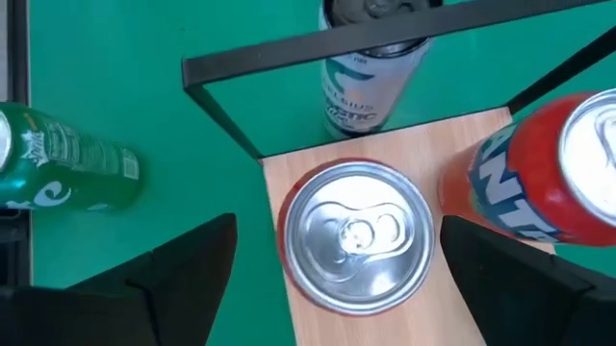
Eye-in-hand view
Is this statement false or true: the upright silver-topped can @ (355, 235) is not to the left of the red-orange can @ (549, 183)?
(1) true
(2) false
(2)

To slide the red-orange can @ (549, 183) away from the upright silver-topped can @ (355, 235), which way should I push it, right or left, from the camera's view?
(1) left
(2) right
(2)

